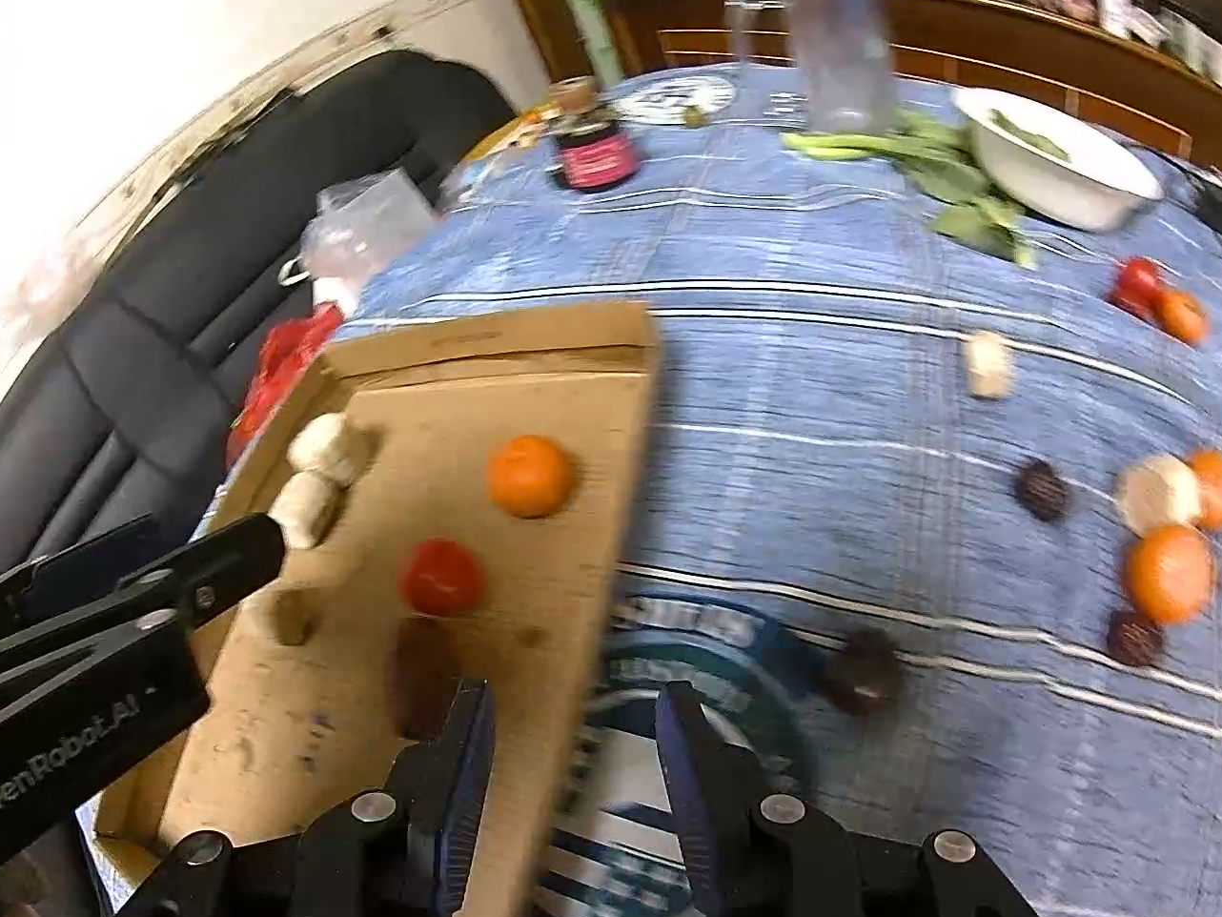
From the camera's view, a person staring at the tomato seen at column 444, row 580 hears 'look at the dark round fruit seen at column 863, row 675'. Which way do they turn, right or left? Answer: right
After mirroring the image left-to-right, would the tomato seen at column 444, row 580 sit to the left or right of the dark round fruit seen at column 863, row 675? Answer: right
